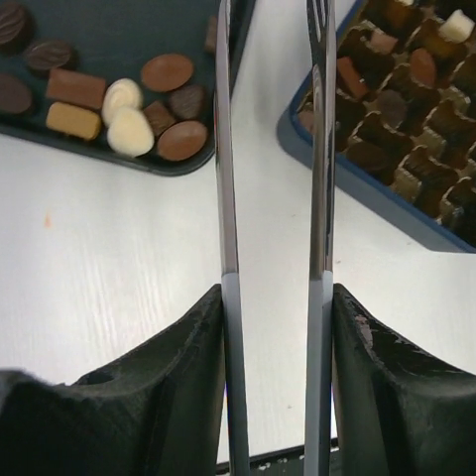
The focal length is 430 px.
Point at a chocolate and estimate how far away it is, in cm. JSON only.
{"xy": [120, 99], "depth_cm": 30.2}
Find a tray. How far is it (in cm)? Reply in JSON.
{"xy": [114, 30], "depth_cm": 31.5}
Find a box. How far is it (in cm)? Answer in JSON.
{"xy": [394, 210], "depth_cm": 32.1}
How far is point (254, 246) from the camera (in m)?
0.34
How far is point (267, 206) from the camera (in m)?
0.34
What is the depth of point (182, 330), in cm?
10.1
